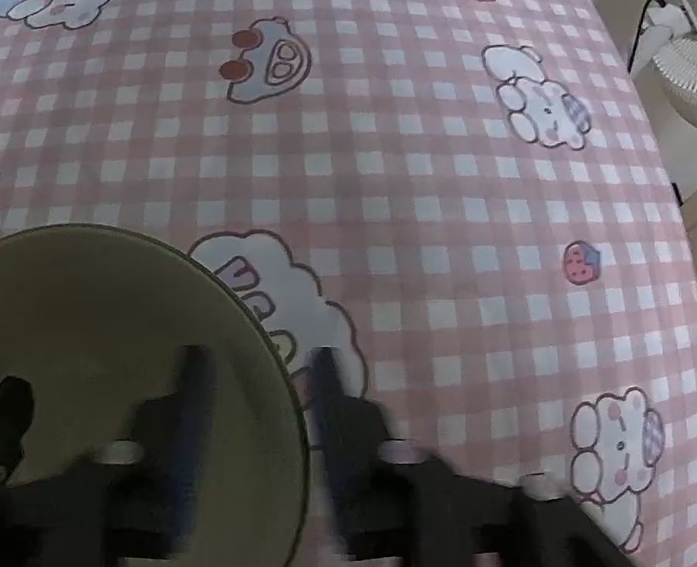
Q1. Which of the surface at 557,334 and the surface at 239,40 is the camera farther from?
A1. The surface at 239,40.

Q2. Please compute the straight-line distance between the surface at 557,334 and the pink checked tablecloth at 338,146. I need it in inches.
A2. 5.3 inches.

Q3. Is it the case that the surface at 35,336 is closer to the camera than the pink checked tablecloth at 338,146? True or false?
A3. True.

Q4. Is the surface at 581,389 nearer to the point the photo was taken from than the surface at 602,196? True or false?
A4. True.

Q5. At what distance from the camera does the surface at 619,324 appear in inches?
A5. 8.2 inches.

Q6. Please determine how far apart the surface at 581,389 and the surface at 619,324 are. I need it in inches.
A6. 1.6 inches.

